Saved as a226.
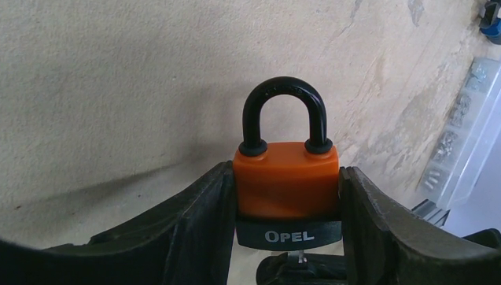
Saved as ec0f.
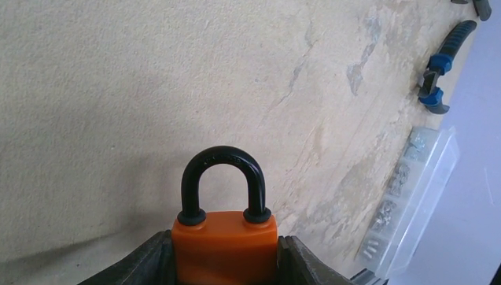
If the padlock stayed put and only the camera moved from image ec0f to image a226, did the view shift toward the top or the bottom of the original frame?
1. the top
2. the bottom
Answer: 2
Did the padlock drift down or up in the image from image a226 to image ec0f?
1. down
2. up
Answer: 1
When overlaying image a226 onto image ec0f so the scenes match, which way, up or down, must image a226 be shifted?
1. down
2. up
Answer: 1
